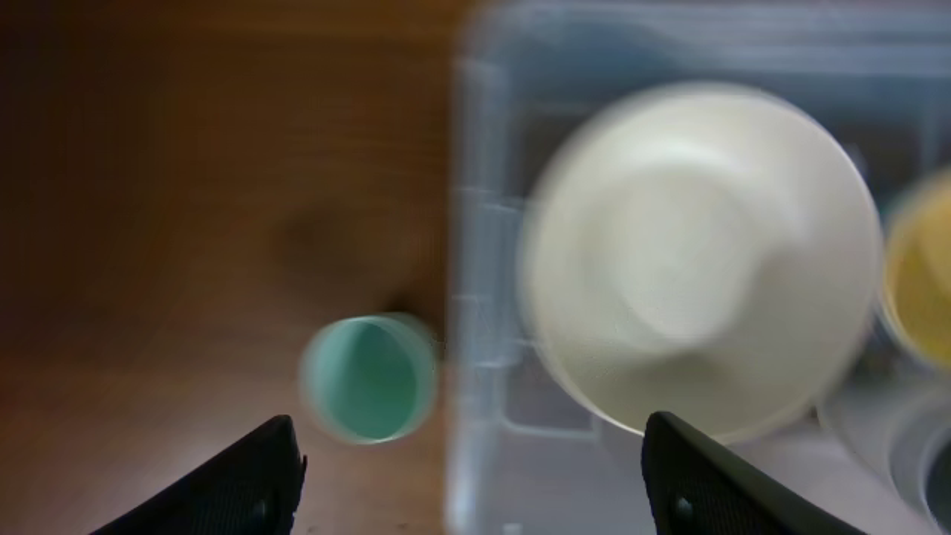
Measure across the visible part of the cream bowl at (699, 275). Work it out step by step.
Physical size: about 20.6 cm
Edges: (523, 239), (880, 281)
Size in the image = sqrt((880 - 523)^2 + (281 - 239)^2) = 359 px
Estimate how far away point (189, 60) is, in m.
0.371
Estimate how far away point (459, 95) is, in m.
0.354
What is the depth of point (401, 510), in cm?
38.6
